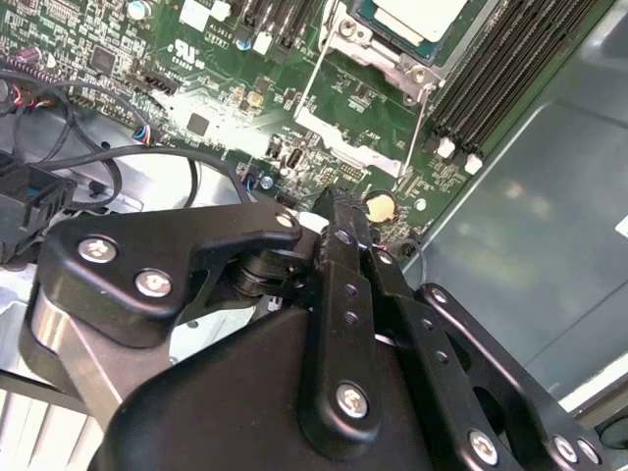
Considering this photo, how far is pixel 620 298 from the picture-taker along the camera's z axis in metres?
0.134

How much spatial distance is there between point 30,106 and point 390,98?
0.661 feet

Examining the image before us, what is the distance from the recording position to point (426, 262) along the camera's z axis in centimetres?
25.5

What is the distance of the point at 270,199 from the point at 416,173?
0.310 ft

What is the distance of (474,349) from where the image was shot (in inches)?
4.10

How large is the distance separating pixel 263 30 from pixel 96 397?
0.591ft

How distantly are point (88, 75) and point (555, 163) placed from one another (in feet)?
0.825

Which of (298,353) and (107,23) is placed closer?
(298,353)

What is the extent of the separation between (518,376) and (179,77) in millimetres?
212

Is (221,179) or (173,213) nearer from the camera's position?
(173,213)

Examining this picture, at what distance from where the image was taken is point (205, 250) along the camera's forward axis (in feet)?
0.286

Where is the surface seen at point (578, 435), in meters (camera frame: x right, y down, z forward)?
(0.060, 0.045, 0.086)

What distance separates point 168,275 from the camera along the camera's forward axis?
7.3cm

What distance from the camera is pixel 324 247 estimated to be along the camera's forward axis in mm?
112

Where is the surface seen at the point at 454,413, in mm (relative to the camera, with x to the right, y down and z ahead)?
(26, 32, 69)

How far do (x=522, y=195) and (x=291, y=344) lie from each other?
0.175 meters

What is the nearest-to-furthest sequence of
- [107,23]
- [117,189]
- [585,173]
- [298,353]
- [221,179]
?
[298,353]
[585,173]
[107,23]
[117,189]
[221,179]

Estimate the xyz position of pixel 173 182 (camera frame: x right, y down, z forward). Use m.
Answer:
(-0.093, -0.035, 0.260)

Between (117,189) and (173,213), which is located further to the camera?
(117,189)

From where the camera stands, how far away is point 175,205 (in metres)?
0.270

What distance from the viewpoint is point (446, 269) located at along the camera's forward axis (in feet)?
0.763

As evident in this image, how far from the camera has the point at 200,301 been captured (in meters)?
0.097

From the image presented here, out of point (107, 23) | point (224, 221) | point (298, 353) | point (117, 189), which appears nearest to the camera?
point (298, 353)
